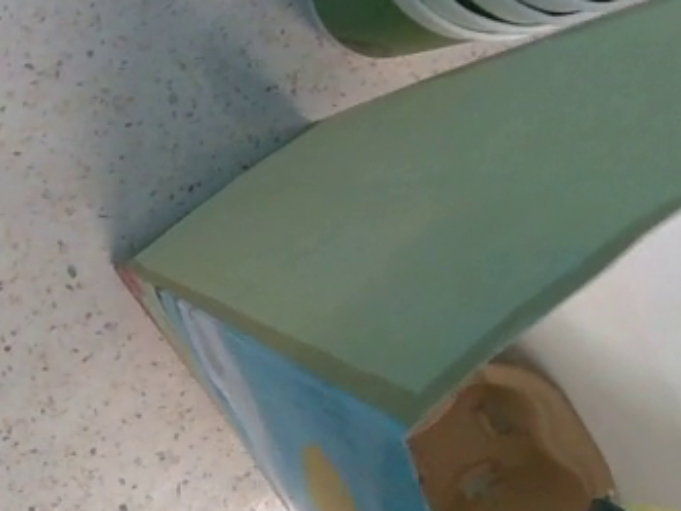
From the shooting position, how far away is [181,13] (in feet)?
1.108

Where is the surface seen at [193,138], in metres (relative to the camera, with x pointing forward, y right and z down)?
(0.342, -0.064, -0.051)

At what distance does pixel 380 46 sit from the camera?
324 millimetres

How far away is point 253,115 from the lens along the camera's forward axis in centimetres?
35.1

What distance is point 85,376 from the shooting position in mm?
331

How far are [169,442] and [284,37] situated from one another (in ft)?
0.609

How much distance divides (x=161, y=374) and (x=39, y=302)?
6.0cm

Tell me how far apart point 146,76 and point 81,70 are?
0.090 ft

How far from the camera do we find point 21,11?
315 mm

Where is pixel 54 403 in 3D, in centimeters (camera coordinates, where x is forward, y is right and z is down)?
(32.7, -12.1, 6.2)

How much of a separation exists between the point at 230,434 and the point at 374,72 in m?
0.176

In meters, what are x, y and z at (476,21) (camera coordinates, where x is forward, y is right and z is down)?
(0.248, 0.041, -0.071)

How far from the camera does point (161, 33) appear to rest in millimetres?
335

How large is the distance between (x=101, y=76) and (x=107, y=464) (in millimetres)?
166

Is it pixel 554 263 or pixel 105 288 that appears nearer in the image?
pixel 554 263

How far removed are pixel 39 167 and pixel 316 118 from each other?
0.404 feet

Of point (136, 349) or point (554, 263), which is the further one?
point (136, 349)

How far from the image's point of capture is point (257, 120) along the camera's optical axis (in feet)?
1.154

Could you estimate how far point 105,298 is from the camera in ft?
1.091

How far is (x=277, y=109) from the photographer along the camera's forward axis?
355 millimetres
